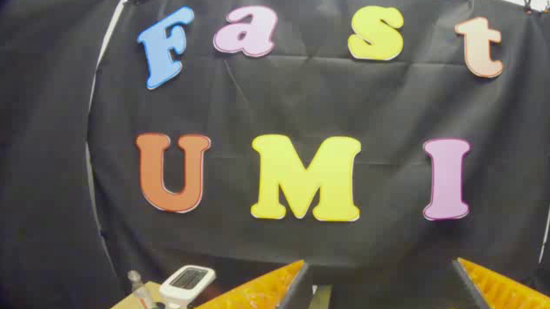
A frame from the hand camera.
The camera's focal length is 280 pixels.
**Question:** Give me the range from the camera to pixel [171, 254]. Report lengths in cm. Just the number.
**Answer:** 100.7

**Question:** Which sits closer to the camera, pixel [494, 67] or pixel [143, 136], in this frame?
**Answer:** pixel [494, 67]

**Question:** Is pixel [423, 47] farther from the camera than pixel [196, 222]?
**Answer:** no

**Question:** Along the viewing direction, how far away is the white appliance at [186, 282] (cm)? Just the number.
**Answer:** 81.5

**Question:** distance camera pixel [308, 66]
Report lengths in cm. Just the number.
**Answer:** 91.8

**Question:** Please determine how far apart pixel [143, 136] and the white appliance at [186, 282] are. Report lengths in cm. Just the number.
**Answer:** 62.5

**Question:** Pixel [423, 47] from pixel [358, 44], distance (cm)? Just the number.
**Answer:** 23.3

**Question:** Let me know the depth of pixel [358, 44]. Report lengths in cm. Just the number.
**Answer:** 87.4

